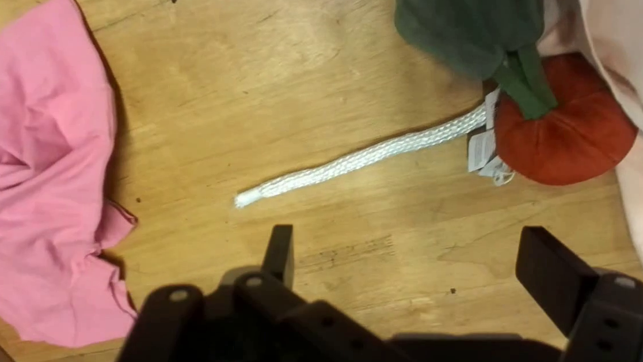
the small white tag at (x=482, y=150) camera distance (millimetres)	308
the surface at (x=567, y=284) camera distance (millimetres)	127
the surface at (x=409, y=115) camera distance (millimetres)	318
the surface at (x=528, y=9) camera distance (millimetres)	222
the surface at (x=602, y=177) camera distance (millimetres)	317
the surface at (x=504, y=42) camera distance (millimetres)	234
